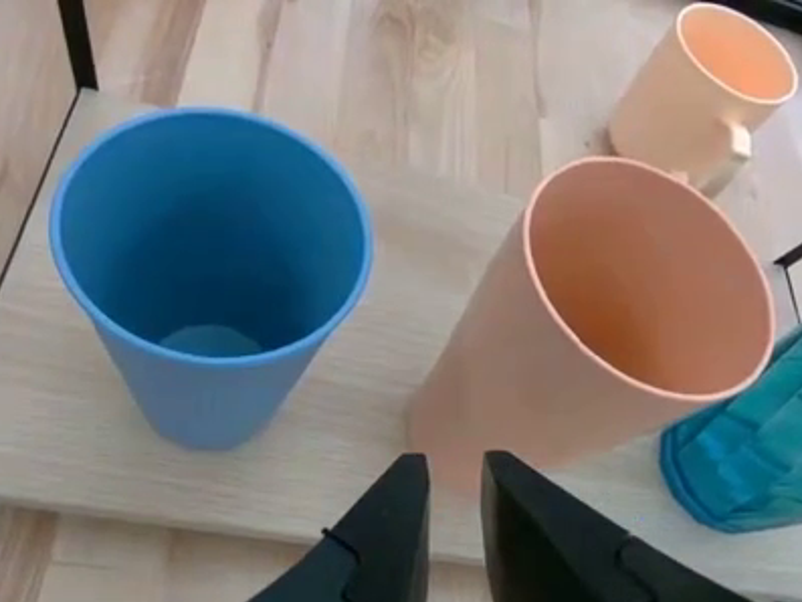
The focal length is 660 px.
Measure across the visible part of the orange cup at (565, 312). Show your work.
Physical size ≈ 6.8 cm
Edge pixels: (521, 215), (623, 441)
Size in the image = sqrt((623 - 521)^2 + (441 - 215)^2) = 248 px
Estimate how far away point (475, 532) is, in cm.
26.6
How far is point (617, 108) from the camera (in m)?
0.453
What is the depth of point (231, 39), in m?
0.408
